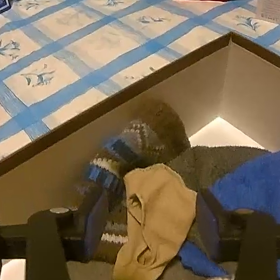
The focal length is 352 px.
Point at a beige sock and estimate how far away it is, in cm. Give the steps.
Pixel: (156, 225)
Endpoints: (126, 224), (188, 232)
Size in pixels = sqrt((188 - 126)^2 + (232 - 224)^2) = 63 px
Physical size: about 4.8 cm
Depth = focal length * physical size / size in pixels = 352 * 4.8 / 63 = 26.8 cm
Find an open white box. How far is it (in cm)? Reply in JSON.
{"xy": [229, 75], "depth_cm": 36.4}
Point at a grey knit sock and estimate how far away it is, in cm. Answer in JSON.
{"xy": [149, 127], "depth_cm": 28.3}
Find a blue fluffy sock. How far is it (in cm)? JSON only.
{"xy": [275, 183], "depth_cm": 27.3}
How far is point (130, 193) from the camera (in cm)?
26.7
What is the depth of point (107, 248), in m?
0.269
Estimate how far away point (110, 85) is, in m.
0.460
